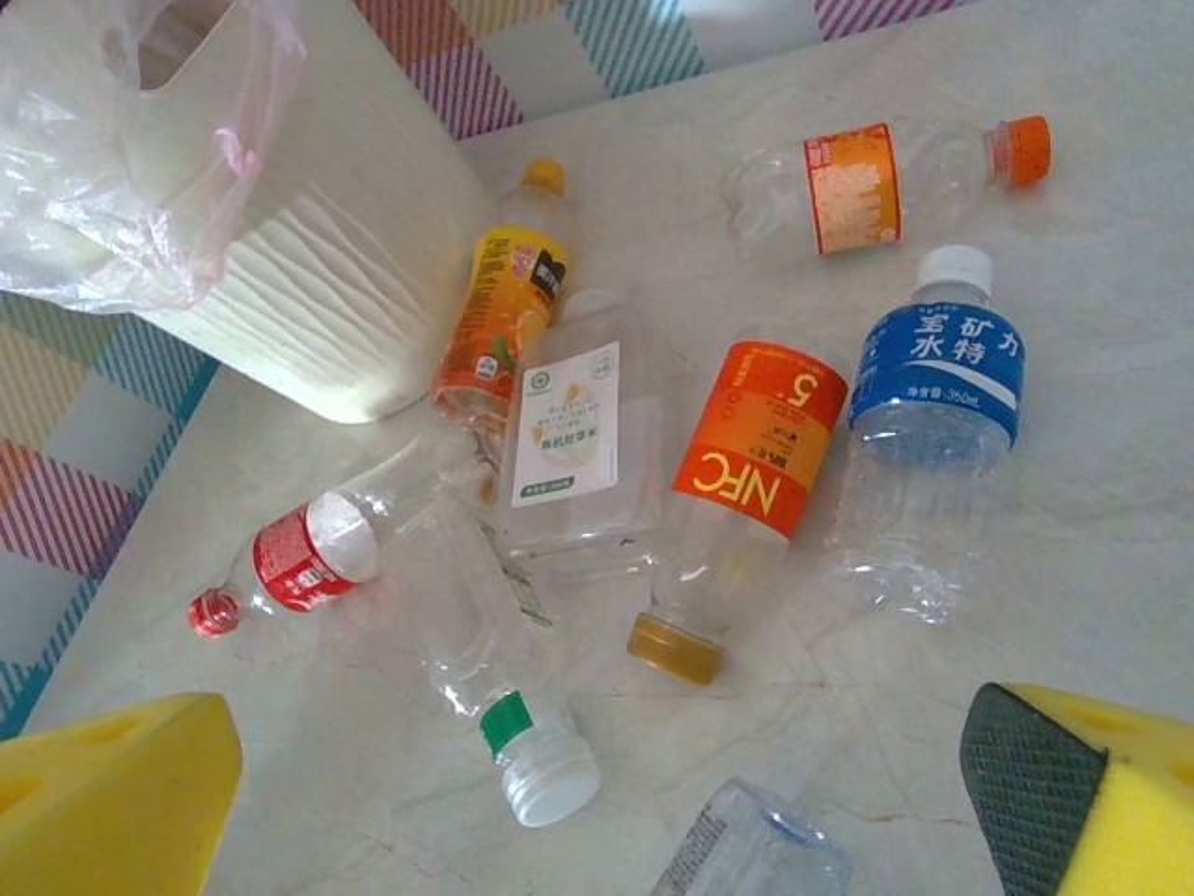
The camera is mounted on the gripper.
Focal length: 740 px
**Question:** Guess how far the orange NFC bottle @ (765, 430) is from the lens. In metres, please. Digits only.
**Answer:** 0.312

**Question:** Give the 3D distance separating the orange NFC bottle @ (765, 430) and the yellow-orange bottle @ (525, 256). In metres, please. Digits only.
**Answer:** 0.223

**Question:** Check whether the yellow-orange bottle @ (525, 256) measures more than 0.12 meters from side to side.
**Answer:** No.

